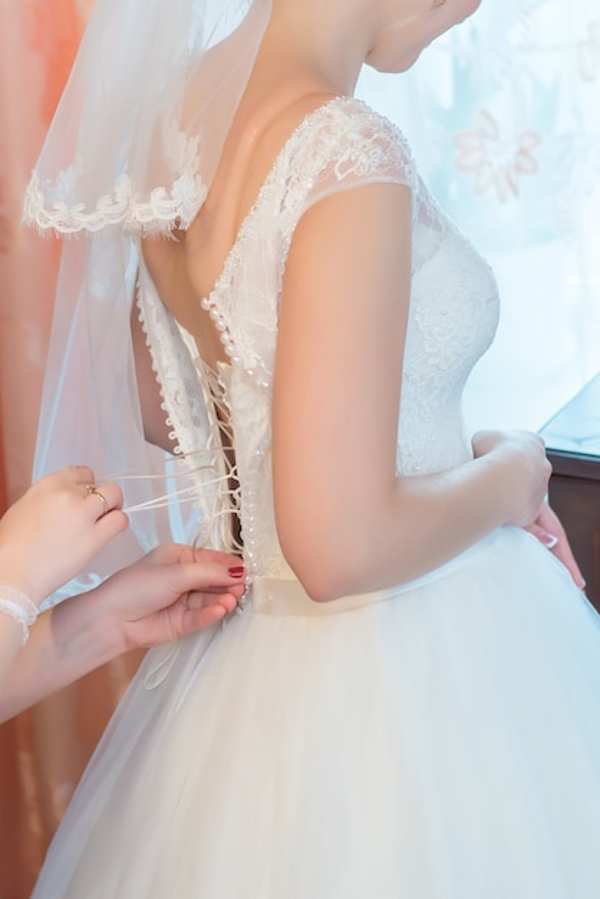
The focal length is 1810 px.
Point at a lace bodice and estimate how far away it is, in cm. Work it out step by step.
Position in the image: (256, 315)
Endpoints: (208, 539), (411, 160)
Size in the image = sqrt((411 - 208)^2 + (539 - 160)^2) = 430 px
Real size ≈ 36.0 cm
Distance from the camera = focal length * real size / size in the image = 1810 * 36.0 / 430 = 151.5 cm
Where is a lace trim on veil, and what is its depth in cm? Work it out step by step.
Position in the image: (112, 206)
Endpoints: (23, 207), (201, 204)
Size in the image = sqrt((201 - 23)^2 + (207 - 204)^2) = 178 px
Real size ≈ 14.8 cm
Distance from the camera = focal length * real size / size in the image = 1810 * 14.8 / 178 = 150.5 cm
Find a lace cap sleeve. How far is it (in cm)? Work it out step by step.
Position in the image: (349, 151)
Endpoints: (290, 157), (408, 145)
Size in the image = sqrt((408 - 290)^2 + (157 - 145)^2) = 119 px
Real size ≈ 9.1 cm
Distance from the camera = focal length * real size / size in the image = 1810 * 9.1 / 119 = 138.4 cm
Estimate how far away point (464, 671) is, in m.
1.492
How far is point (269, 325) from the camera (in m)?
1.476
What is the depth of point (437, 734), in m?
1.450
